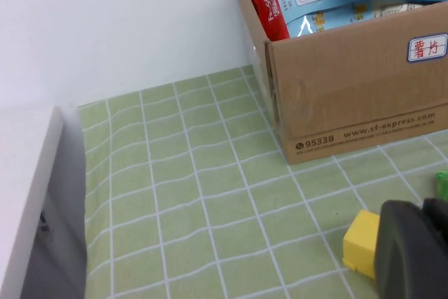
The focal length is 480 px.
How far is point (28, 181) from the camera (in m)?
0.57
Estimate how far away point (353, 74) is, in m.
0.46
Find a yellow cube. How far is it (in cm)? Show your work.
Position in the image: (361, 243)
Edges: (357, 271), (363, 210)
Size in pixels = √((363 - 357)² + (271 - 210)²) = 61 px
Real size ≈ 5.1 cm
Depth = focal length × real size / size in pixels = 480 × 5.1 / 61 = 40.1 cm
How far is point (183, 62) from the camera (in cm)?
69.5
